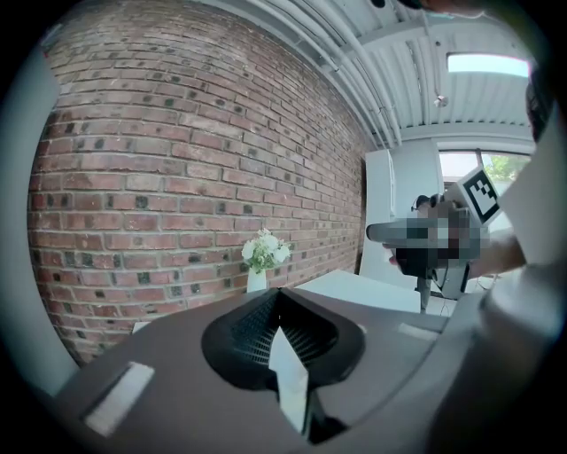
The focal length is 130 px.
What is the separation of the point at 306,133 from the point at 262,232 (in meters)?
0.65

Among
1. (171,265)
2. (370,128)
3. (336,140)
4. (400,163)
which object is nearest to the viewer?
(171,265)

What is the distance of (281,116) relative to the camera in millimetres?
569

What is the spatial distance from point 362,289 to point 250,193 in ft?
2.62

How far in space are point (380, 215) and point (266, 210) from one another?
1.22 meters

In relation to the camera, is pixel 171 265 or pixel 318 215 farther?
pixel 318 215

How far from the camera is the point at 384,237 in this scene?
5.76 inches

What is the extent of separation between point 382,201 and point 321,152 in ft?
2.83

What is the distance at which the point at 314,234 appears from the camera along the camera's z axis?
80.1cm

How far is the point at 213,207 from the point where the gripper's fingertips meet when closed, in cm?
41.2

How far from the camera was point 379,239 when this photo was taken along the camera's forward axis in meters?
0.15

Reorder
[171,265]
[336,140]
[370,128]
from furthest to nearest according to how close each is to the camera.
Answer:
1. [370,128]
2. [336,140]
3. [171,265]

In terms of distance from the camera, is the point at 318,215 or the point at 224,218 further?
the point at 318,215

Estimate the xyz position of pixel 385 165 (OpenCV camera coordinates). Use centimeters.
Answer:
(106.8, -61.6, 109.8)

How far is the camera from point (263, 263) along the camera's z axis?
41.0 cm

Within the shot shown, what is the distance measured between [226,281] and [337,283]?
65.1 centimetres

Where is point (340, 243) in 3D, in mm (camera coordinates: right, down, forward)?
(490, 149, 1049)

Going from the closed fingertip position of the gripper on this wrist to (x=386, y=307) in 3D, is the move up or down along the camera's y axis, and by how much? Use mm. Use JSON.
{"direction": "down", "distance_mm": 338}

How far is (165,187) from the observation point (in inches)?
12.60

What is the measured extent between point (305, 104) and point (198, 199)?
0.86 metres

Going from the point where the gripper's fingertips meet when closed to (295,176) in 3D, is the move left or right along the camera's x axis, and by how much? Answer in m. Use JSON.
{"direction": "right", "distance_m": 0.064}

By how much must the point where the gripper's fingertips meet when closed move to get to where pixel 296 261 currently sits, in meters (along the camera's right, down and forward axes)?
(0.073, 0.141, 0.601)

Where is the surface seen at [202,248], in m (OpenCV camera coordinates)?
(-0.266, 0.079, 0.410)

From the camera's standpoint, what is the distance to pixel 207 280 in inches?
16.62

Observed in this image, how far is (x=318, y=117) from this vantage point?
2.524 ft

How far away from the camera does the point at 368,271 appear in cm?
123.0
